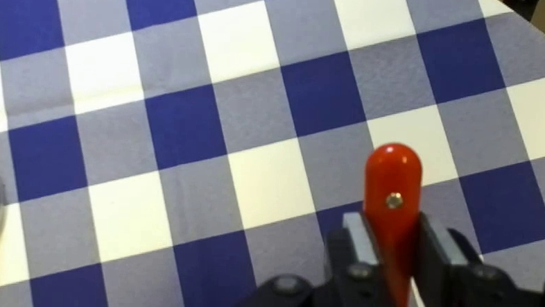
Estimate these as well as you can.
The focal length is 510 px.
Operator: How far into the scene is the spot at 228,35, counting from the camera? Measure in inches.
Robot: 12.2
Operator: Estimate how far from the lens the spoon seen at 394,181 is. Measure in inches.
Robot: 6.1
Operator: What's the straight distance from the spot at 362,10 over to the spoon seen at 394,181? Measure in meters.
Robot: 0.180
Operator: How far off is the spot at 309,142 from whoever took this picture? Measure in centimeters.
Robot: 29.2
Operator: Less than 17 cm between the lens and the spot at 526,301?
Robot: yep
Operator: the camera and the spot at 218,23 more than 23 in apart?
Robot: nope
